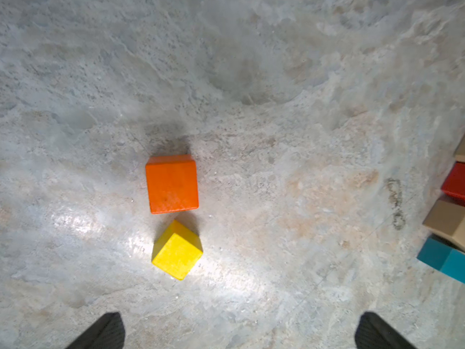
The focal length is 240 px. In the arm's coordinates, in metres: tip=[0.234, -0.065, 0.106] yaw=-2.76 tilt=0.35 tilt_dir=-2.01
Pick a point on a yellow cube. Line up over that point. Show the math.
Yellow cube: pixel (176, 249)
Where the gripper would land: (204, 226)
Gap right in the picture ~ -0.022 m
Gap up in the picture ~ -0.003 m
Picture right, in the arm's axes = (cos(yaw), sin(yaw)) = (cos(-2.76), sin(-2.76)) = (-0.928, -0.372)
Picture up, in the arm's axes = (-sin(yaw), cos(yaw)) = (0.372, -0.928)
Move = gap right * picture right + gap up * picture up = -0.022 * (-0.928, -0.372) + (-0.003) * (0.372, -0.928) = (0.019, 0.011) m
Target = tip + move = (0.234, -0.065) + (0.019, 0.011) = (0.253, -0.054) m
Length of the move = sqrt(0.019**2 + 0.011**2) = 0.022 m
Lined up before the move (within 0.02 m)? 0.022 >= 0.02, so no
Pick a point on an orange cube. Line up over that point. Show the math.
Orange cube: pixel (171, 183)
Where the gripper would land: (204, 226)
Gap right in the picture ~ -0.022 m
Gap up in the picture ~ 0.040 m
Picture right, in the arm's axes = (cos(yaw), sin(yaw)) = (cos(-2.76), sin(-2.76)) = (-0.928, -0.372)
Picture up, in the arm's axes = (-sin(yaw), cos(yaw)) = (0.372, -0.928)
Move = gap right * picture right + gap up * picture up = -0.022 * (-0.928, -0.372) + 0.040 * (0.372, -0.928) = (0.035, -0.029) m
Target = tip + move = (0.234, -0.065) + (0.035, -0.029) = (0.269, -0.094) m
Length of the move = sqrt(0.035**2 + (-0.029)**2) = 0.045 m
Lined up before the move (within 0.02 m)? 0.045 >= 0.02, so no
